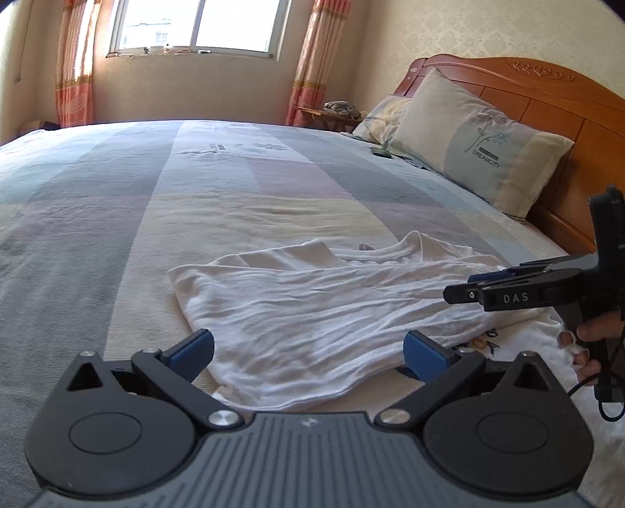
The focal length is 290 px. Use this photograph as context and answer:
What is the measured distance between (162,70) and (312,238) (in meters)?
2.219

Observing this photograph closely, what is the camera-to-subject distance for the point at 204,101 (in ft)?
6.228

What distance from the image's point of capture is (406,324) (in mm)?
248

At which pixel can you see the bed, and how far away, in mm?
(116,218), 305 mm

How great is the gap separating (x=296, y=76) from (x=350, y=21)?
737 mm

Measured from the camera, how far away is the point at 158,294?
0.222 metres

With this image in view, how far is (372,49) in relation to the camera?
184.0 cm

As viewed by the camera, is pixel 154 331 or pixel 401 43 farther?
pixel 401 43

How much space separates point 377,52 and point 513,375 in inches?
97.05

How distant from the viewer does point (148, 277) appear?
0.236 metres

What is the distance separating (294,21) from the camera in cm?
173.6

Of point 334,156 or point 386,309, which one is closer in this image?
point 386,309

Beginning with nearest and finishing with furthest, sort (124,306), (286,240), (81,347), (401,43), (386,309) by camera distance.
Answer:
1. (81,347)
2. (124,306)
3. (386,309)
4. (286,240)
5. (401,43)

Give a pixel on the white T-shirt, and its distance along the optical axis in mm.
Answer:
[312, 312], 241 mm

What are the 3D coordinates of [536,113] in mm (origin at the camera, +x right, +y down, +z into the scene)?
(870, -580, 748)

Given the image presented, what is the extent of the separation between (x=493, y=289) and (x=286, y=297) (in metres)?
0.167

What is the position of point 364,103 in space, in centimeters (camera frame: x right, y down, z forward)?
(43.6, -127.2, 203.6)

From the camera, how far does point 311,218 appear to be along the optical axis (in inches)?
16.37

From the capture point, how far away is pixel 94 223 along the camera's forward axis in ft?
0.937
